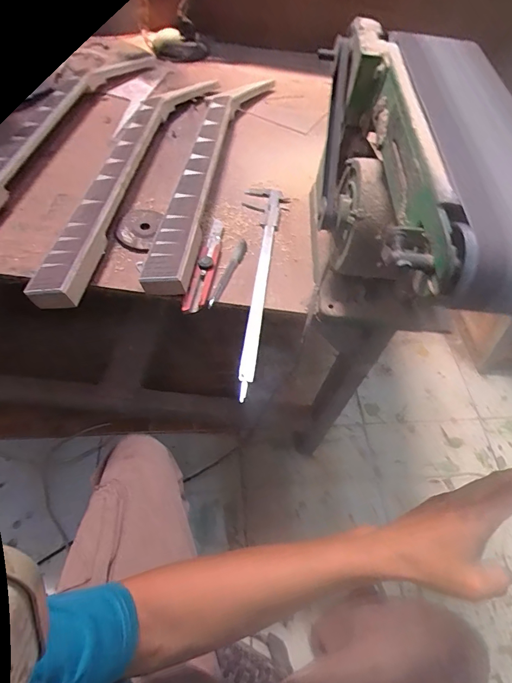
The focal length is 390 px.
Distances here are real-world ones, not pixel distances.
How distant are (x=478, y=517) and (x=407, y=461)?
879mm

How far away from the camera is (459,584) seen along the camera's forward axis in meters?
0.346

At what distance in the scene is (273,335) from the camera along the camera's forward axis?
1.429 metres

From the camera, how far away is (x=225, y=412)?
42.53 inches

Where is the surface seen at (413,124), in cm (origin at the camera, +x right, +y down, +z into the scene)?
(14.2, -19.5, 35.4)

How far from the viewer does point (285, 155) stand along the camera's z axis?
0.834m

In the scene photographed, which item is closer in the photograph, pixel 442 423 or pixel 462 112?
pixel 462 112

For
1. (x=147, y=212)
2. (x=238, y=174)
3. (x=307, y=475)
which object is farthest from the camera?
(x=307, y=475)

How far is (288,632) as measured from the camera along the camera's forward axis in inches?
36.03

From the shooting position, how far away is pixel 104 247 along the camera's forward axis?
576mm

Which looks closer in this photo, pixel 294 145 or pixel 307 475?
pixel 294 145

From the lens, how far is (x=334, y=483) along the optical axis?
113.6cm

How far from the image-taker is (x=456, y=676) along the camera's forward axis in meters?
0.498

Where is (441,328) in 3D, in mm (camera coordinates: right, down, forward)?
(271, -19, 577)

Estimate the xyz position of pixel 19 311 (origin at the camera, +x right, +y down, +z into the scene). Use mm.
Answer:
(-764, -96, 1275)

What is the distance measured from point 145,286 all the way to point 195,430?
2.379 feet

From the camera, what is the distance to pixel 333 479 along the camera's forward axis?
1.142 metres

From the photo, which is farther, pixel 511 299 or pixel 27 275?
pixel 27 275

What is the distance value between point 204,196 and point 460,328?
117.3cm

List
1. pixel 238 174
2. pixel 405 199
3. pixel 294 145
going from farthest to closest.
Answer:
pixel 294 145
pixel 238 174
pixel 405 199

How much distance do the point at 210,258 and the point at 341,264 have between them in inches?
7.80

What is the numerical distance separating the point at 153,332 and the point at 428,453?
0.914m

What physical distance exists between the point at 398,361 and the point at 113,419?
3.229 feet
